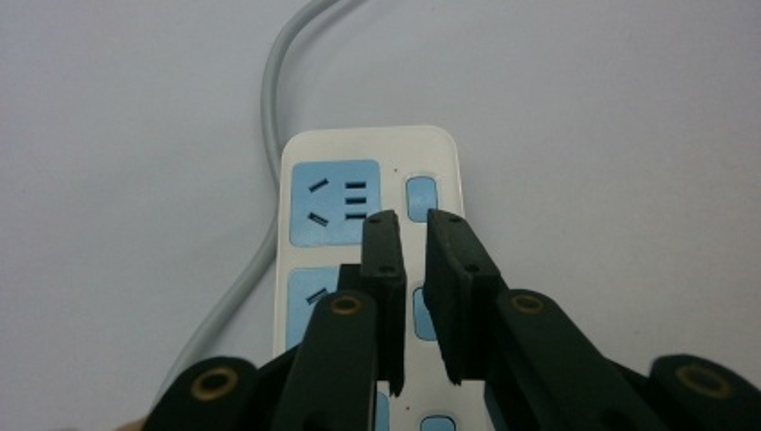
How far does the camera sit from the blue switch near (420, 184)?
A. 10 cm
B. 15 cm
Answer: B
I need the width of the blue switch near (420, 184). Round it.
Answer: 1 cm
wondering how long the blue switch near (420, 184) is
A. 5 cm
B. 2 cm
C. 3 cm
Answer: B
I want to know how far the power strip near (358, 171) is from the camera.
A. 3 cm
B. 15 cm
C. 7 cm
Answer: B
